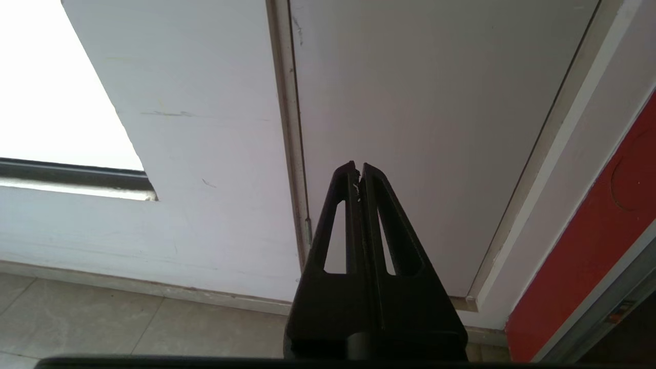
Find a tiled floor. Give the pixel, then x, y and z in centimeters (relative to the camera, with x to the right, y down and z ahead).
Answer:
(128,328), at (-73.7, 51.1, 121.5)

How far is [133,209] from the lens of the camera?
3.338ft

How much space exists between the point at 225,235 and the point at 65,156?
0.542 m

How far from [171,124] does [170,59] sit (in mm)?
163

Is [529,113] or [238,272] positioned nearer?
[529,113]

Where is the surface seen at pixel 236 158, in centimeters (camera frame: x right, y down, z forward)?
(-22.9, -7.5, 82.3)

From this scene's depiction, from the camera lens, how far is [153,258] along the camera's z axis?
3.844ft

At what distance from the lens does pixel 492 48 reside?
582 mm

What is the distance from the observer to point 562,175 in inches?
25.71

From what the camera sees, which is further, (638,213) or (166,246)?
(166,246)

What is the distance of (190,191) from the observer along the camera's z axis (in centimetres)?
92.5

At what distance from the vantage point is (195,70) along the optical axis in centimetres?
69.1

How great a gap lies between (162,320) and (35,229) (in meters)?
0.552

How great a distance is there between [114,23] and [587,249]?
104.4cm

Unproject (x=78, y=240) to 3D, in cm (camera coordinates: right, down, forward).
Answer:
(-89.4, 18.4, 118.1)

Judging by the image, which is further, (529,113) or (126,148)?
(126,148)

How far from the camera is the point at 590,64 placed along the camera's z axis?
555 millimetres

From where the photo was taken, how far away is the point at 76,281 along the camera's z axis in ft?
4.381
